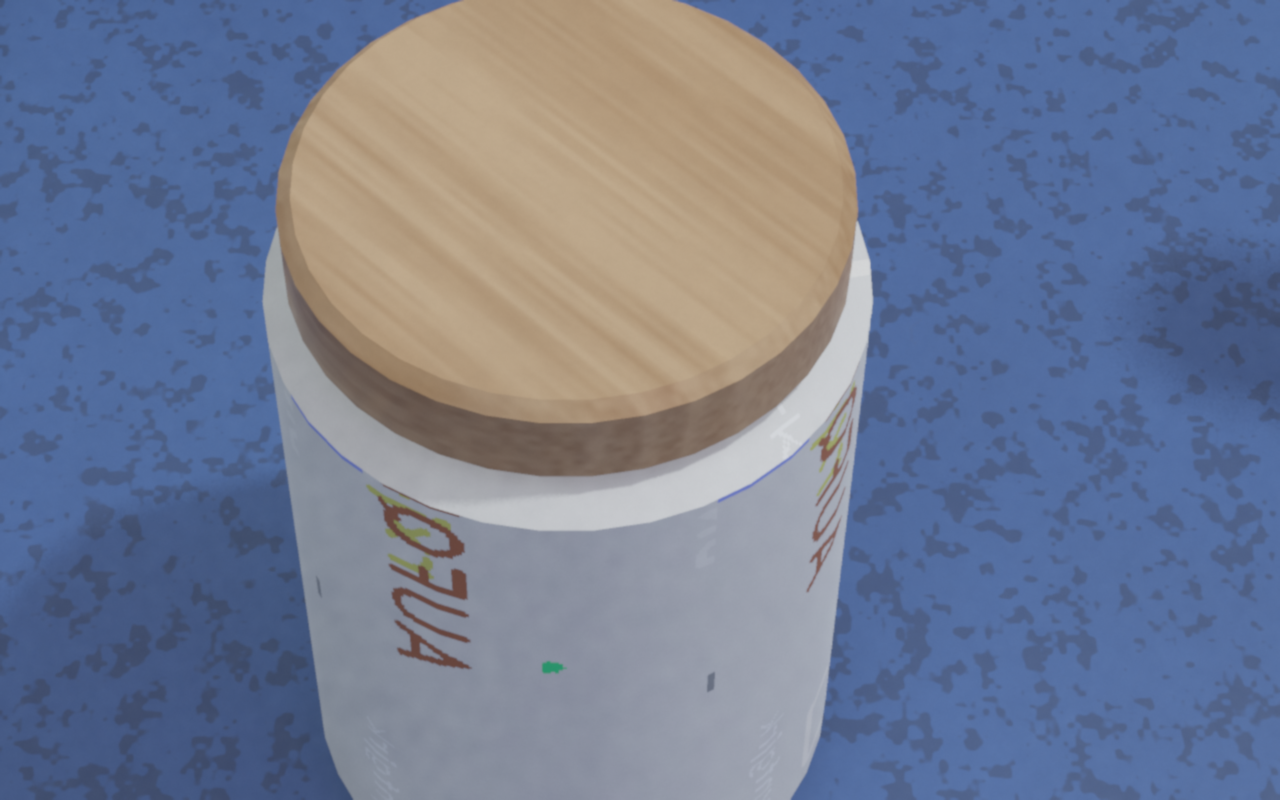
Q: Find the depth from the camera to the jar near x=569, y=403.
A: 34.9 cm, roughly.
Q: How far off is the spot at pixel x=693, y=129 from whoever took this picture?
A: Looks like 37.6 cm.
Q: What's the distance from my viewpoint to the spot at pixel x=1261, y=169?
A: Around 54.3 cm.
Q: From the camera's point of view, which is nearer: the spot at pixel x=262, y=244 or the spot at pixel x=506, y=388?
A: The spot at pixel x=506, y=388 is closest.
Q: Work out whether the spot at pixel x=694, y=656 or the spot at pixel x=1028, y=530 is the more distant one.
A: I think the spot at pixel x=1028, y=530.
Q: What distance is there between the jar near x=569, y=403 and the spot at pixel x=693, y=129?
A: Around 4.7 cm.
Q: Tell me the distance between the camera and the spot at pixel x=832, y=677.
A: 47.4 cm, roughly.
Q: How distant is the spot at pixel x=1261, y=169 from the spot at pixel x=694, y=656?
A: Estimated: 20.1 cm.
